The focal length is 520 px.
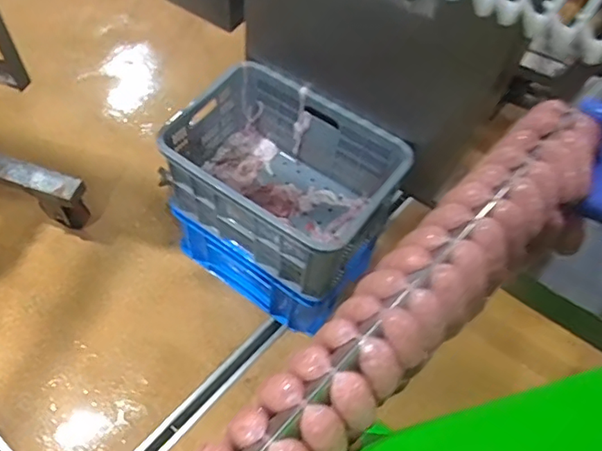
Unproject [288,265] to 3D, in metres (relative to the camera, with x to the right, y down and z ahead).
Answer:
(-0.032, 0.095, 1.239)

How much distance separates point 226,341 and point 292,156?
56.2 centimetres

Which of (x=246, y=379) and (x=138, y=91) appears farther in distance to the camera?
(x=138, y=91)

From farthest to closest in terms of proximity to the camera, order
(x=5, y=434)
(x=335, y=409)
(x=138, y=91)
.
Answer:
(x=138, y=91) → (x=5, y=434) → (x=335, y=409)

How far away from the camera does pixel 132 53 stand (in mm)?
2083

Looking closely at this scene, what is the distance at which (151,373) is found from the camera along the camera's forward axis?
139.6 cm

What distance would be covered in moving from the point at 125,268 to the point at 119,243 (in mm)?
93

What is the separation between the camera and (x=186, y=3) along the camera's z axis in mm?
1425

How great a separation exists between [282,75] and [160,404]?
91.6cm

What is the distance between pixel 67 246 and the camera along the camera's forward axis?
1.588 m

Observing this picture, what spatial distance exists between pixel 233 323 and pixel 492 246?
43.64 inches

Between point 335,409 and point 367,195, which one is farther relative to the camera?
point 367,195

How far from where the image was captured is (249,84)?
1401 millimetres

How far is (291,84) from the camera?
1.337 meters

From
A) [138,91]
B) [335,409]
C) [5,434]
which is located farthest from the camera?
[138,91]

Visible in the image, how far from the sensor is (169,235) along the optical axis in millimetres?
1619

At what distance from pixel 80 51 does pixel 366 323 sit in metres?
2.138

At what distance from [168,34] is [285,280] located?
1245 millimetres

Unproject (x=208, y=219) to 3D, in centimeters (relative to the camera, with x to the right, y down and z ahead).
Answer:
(-23.8, -1.4, 133.0)

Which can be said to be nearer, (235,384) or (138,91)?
(235,384)

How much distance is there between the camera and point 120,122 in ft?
6.049

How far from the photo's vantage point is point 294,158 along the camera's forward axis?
1509mm

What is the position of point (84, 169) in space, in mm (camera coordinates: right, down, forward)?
(-740, -193, 1734)
